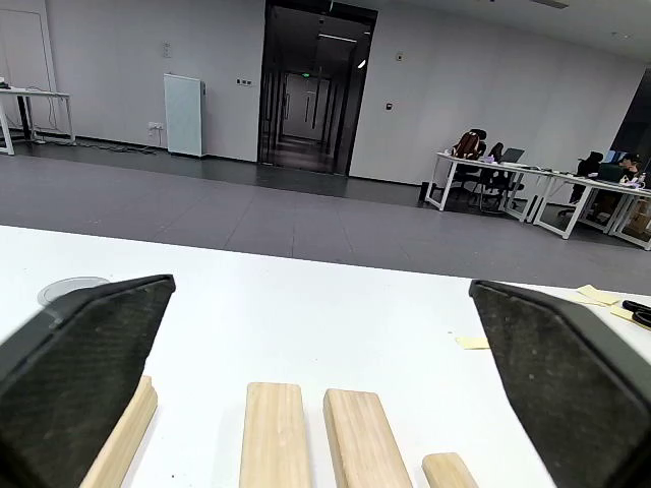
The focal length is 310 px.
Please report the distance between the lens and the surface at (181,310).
11.5 inches.
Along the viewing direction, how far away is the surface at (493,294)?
3.4 inches.
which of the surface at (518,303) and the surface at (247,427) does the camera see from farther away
The surface at (247,427).
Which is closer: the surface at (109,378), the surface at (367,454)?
The surface at (109,378).
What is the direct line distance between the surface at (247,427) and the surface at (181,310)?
6.1 inches.
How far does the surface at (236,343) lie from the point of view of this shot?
10.4 inches.
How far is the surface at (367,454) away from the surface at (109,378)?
5.8 inches.
